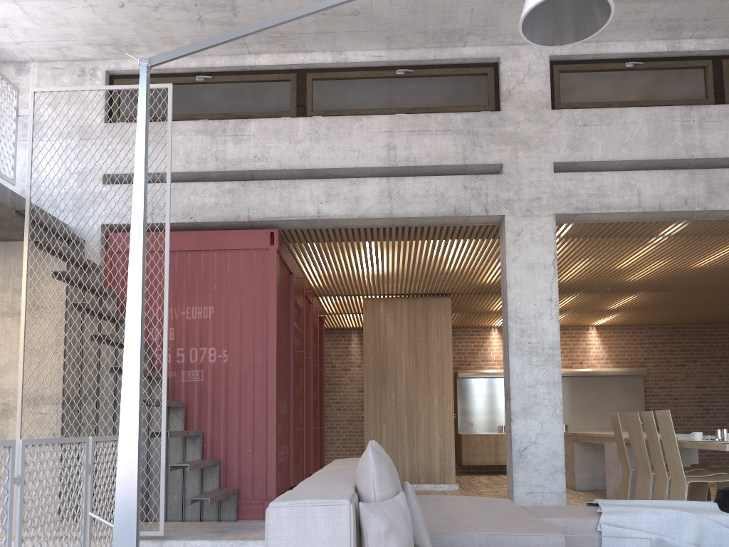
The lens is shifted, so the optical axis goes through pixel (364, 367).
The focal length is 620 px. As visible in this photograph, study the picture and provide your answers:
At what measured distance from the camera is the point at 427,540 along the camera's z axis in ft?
9.83

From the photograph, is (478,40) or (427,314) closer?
(478,40)

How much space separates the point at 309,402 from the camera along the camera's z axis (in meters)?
9.52

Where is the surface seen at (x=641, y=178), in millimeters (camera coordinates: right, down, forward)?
(2899, -1977, 6527)

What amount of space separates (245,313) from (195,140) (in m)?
1.96

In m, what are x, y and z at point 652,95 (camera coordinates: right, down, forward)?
(3.10, -2.92, 6.71)

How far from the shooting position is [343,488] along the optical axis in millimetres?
2759

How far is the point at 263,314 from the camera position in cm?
669

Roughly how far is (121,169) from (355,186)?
256 centimetres

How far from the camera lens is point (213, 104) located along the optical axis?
272 inches

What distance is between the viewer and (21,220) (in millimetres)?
6087

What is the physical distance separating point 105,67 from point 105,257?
83.4 inches

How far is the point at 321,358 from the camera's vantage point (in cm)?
1129

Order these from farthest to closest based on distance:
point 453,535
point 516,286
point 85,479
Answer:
1. point 516,286
2. point 85,479
3. point 453,535

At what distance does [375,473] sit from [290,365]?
5.14 metres

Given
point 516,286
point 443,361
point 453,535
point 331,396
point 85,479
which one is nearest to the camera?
point 453,535

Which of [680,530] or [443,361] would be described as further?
[443,361]

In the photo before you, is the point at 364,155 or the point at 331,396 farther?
the point at 331,396

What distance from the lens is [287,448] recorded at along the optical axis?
7395 millimetres

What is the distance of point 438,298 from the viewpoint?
34.3 ft

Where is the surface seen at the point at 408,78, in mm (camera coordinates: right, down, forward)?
(488, -3165, 6843)

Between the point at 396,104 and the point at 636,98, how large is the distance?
2.59 metres

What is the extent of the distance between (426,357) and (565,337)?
5308 mm
